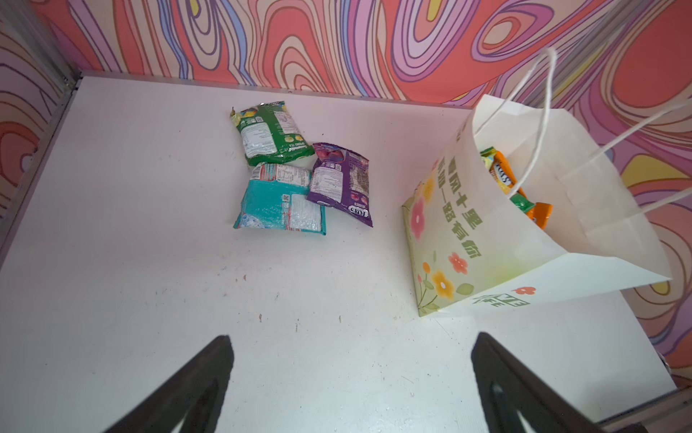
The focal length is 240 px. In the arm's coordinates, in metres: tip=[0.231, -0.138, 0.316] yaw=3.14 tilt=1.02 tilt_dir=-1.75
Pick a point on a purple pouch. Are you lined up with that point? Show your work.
Purple pouch: at (340, 185)
Going straight down, the gripper lands at: (292, 359)
Error right in the image ≈ 0.056 m
Error up in the image ≈ 0.258 m
Image right, in the arm's axes = (cos(yaw), sin(yaw)) = (cos(3.14), sin(3.14)) = (-1.000, 0.002)
Image up, in the arm's axes = (-sin(yaw), cos(yaw)) = (-0.002, -1.000)
Move = error right * image right + error up * image up = 0.056 * (-1.000, 0.002) + 0.258 * (-0.002, -1.000) = (-0.057, -0.258) m
Goal = tip + move = (0.231, -0.138) + (-0.057, -0.258) = (0.174, -0.396) m
Distance to move = sqrt((-0.057)^2 + (-0.258)^2) = 0.264 m
Lined up (within 0.02 m)? 0.264 >= 0.02, so no
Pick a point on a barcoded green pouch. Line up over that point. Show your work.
Barcoded green pouch: at (275, 143)
Going straight down, the gripper lands at: (292, 359)
Error right in the image ≈ -0.072 m
Error up in the image ≈ 0.344 m
Image right, in the arm's axes = (cos(yaw), sin(yaw)) = (cos(3.14), sin(3.14)) = (-1.000, 0.002)
Image up, in the arm's axes = (-sin(yaw), cos(yaw)) = (-0.002, -1.000)
Move = error right * image right + error up * image up = -0.072 * (-1.000, 0.002) + 0.344 * (-0.002, -1.000) = (0.071, -0.344) m
Goal = tip + move = (0.231, -0.138) + (0.071, -0.344) = (0.302, -0.482) m
Distance to move = sqrt(0.071^2 + (-0.344)^2) = 0.351 m
Already lined up (within 0.02 m)? 0.351 >= 0.02, so no
